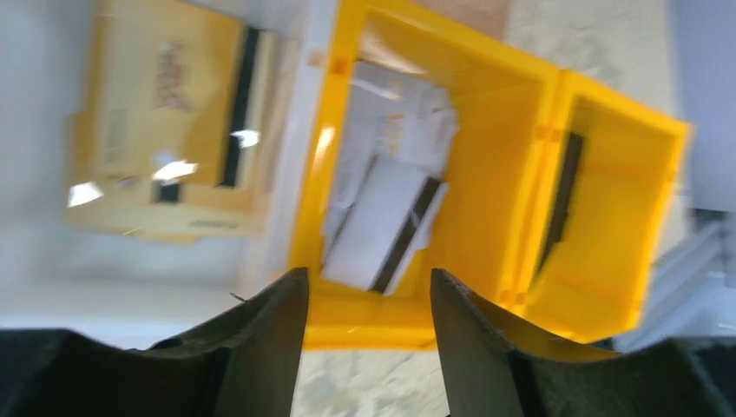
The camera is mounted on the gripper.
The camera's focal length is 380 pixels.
The fingertips would come level with the gold card at pixel (165,131) after a forward move of 7.2 centimetres.
The separation between the fingertips and the dark card at pixel (564,195) measures 21.2 centimetres.
I need to move sideways to line up with the gold card at pixel (165,131), and the move is 10.0 centimetres left.
